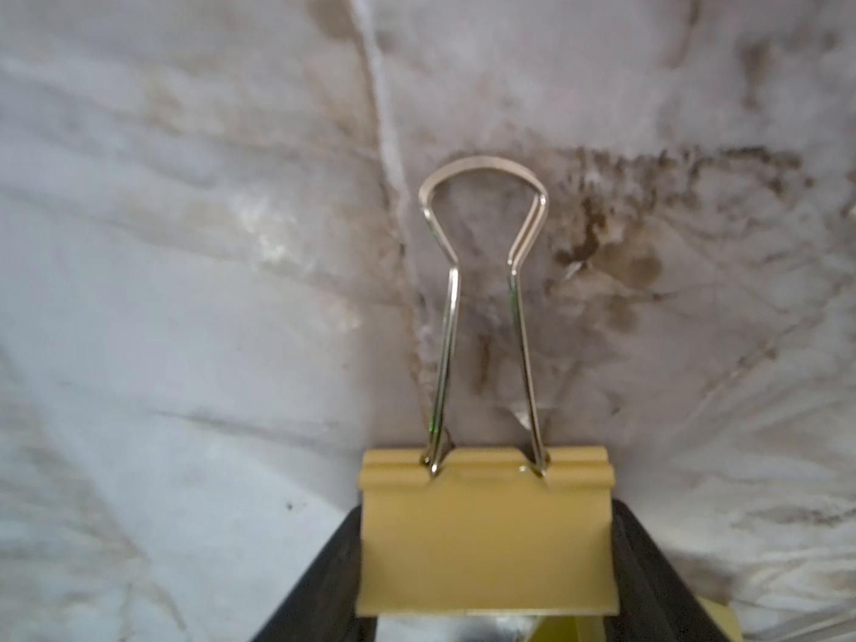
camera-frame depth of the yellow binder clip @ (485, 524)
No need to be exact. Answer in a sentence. The picture puts the yellow binder clip @ (485, 524) at a depth of 81mm.
